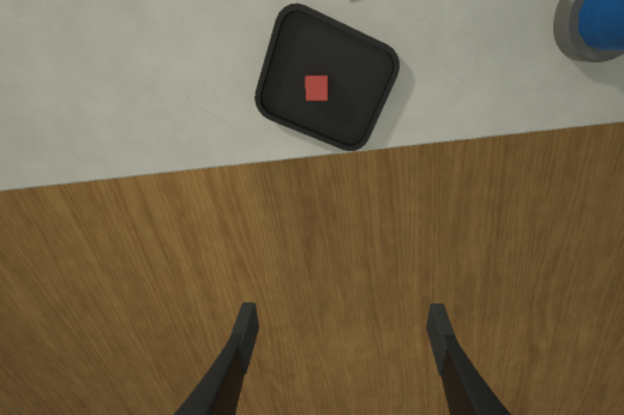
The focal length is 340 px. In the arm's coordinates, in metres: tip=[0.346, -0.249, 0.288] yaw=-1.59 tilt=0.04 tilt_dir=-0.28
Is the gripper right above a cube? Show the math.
Cube: pixel (316, 88)
Where the gripper would land: (340, 144)
Error right in the picture ≈ -0.025 m
Error up in the picture ≈ 0.063 m
Picture right, in the arm's axes = (cos(yaw), sin(yaw)) = (cos(-1.59), sin(-1.59)) = (-0.019, -1.000)
Picture up, in the arm's axes = (-sin(yaw), cos(yaw)) = (1.000, -0.019)
Move = error right × picture right + error up × picture up = -0.025 × (-0.019, -1.000) + 0.063 × (1.000, -0.019) = (0.063, 0.024) m
Target = tip + move = (0.346, -0.249) + (0.063, 0.024) = (0.409, -0.225) m
Distance to move = √(0.063² + 0.024²) = 0.067 m
Lined up (within 0.02 m)? 0.067 ≥ 0.02, so no
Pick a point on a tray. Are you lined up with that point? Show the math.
Tray: pixel (335, 56)
Where the gripper would land: (340, 144)
Error right in the picture ≈ -0.005 m
Error up in the picture ≈ 0.091 m
Picture right, in the arm's axes = (cos(yaw), sin(yaw)) = (cos(-1.59), sin(-1.59)) = (-0.019, -1.000)
Picture up, in the arm's axes = (-sin(yaw), cos(yaw)) = (1.000, -0.019)
Move = error right × picture right + error up × picture up = -0.005 × (-0.019, -1.000) + 0.091 × (1.000, -0.019) = (0.091, 0.003) m
Target = tip + move = (0.346, -0.249) + (0.091, 0.003) = (0.437, -0.246) m
Distance to move = √(0.091² + 0.003²) = 0.091 m
Lined up (within 0.02 m)? 0.091 ≥ 0.02, so no
